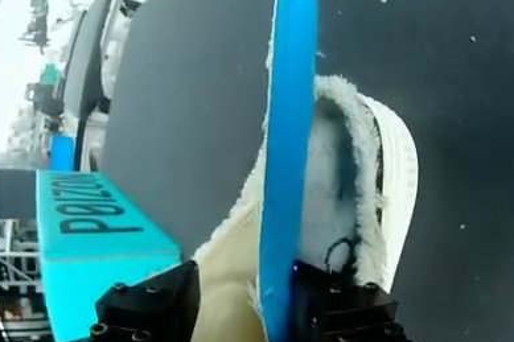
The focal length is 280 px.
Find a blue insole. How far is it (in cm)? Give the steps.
Position in the image: (287, 172)
Endpoints: (264, 169), (305, 171)
Size in the image = sqrt((305 - 264)**2 + (171 - 169)**2) = 41 px
True size ~ 1.3 cm
Distance = focal length * true size / size in the image = 280 * 1.3 / 41 = 8.9 cm
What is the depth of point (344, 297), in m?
0.079
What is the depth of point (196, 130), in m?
0.291
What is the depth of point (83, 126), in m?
1.094
